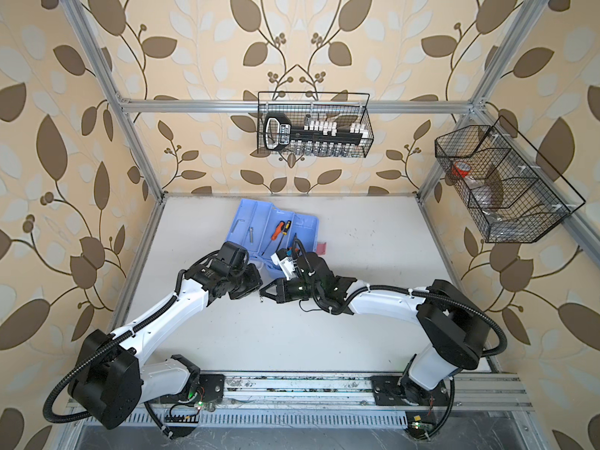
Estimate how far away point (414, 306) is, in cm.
48.9
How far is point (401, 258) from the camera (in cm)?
102.8
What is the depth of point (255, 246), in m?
0.92
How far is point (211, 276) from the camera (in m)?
0.59
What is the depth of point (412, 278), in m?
0.98
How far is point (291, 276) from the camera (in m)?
0.76
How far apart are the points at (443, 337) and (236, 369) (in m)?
0.56
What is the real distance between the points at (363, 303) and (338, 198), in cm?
70.2
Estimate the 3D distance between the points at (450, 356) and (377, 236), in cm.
65.3
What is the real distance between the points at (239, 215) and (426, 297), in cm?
68.0
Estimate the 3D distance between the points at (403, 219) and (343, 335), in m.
0.58
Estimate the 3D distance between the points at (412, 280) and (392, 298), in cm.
50.4
